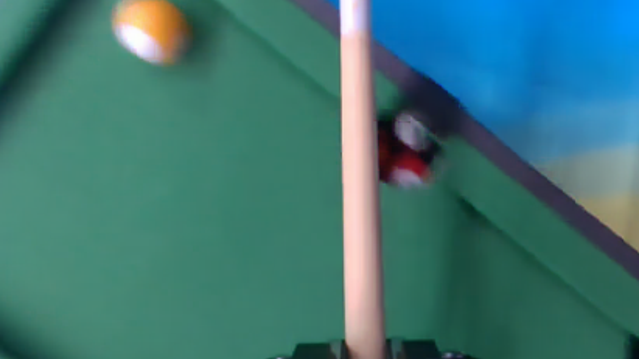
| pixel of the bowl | Not in frame. |
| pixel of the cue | 359,165 |
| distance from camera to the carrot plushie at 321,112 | Can't see any carrot plushie. |
